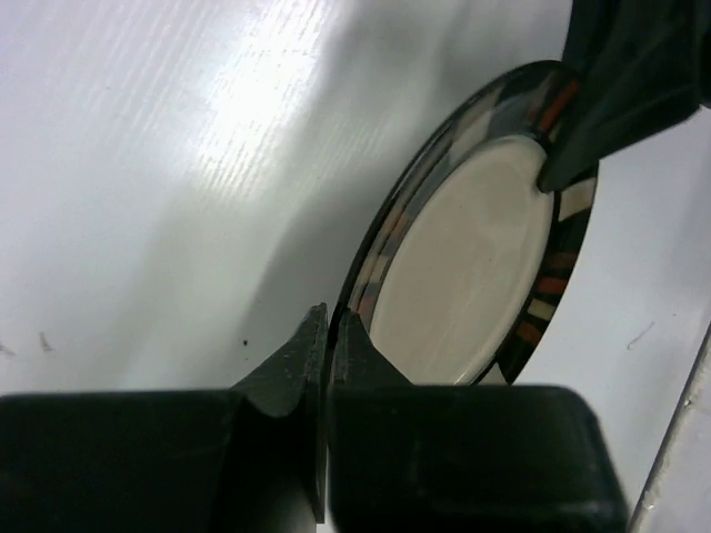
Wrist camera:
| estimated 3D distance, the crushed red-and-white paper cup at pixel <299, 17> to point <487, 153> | Crushed red-and-white paper cup not visible. |
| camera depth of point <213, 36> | 21.0 centimetres. |
